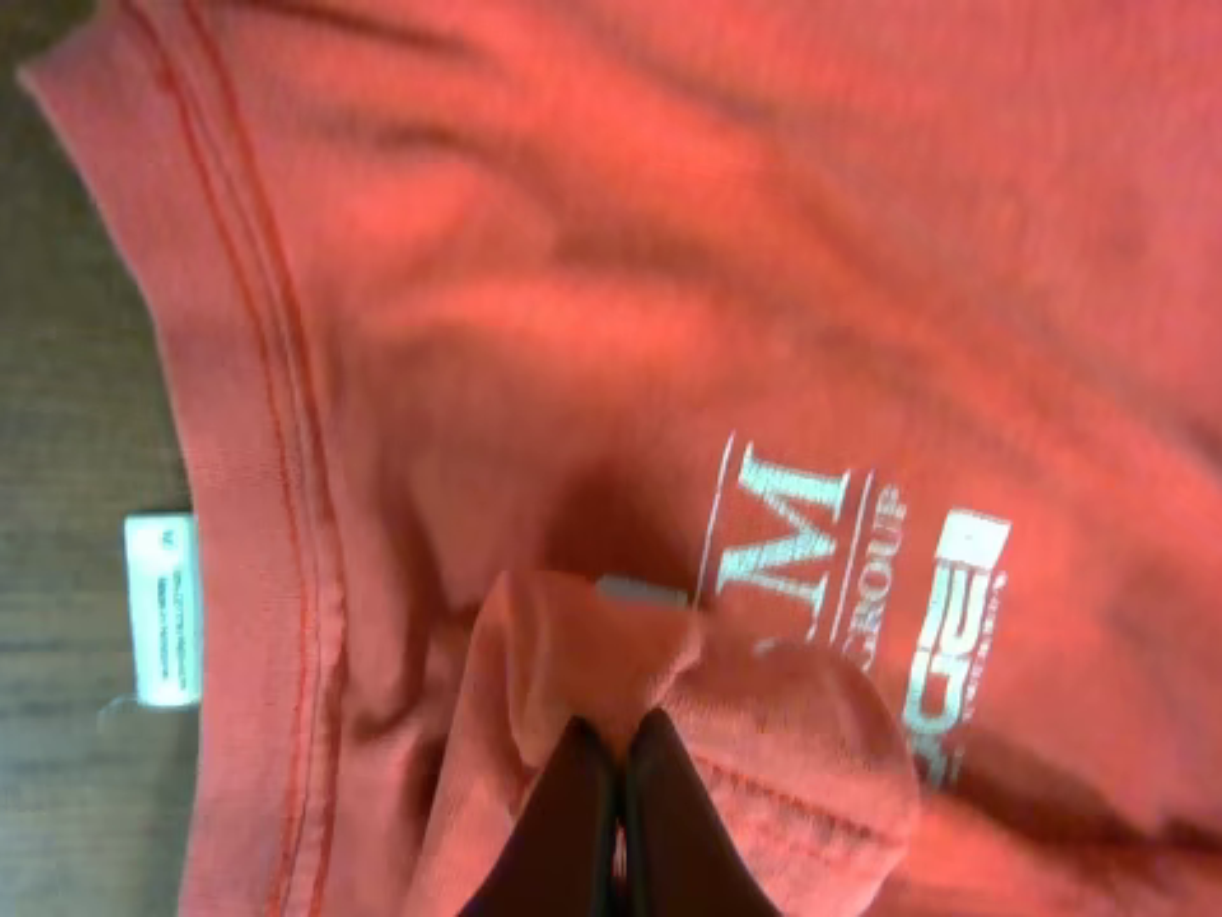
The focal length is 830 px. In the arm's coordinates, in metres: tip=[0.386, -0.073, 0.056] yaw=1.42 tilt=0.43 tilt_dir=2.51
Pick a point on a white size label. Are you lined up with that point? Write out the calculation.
White size label: at (159, 533)
Spot straight below the gripper: (553, 610)
Error right in the picture ≈ -0.071 m
Error up in the picture ≈ 0.015 m
Picture right, in the arm's axes = (cos(yaw), sin(yaw)) = (cos(1.42), sin(1.42)) = (0.150, 0.989)
Picture up, in the arm's axes = (-sin(yaw), cos(yaw)) = (-0.989, 0.150)
Move = error right × picture right + error up × picture up = -0.071 × (0.150, 0.989) + 0.015 × (-0.989, 0.150) = (-0.025, -0.068) m
New position = tip + move = (0.386, -0.073) + (-0.025, -0.068) = (0.361, -0.141) m
Length of the move = √((-0.025)² + (-0.068)²) = 0.072 m
Lined up (within 0.02 m)? 0.072 ≥ 0.02, so no
